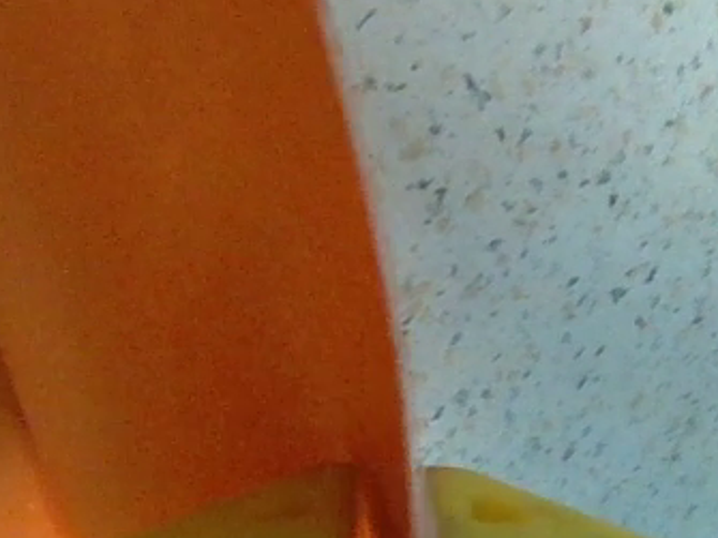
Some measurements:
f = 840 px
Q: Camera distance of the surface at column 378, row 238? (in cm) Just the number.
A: 12.4
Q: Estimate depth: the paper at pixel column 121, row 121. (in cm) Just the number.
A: 9.4
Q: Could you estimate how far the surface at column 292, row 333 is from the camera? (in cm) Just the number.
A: 10.5
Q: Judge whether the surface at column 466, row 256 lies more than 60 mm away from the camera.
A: Yep
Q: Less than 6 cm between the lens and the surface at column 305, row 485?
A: Nope
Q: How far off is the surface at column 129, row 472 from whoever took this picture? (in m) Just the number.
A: 0.110
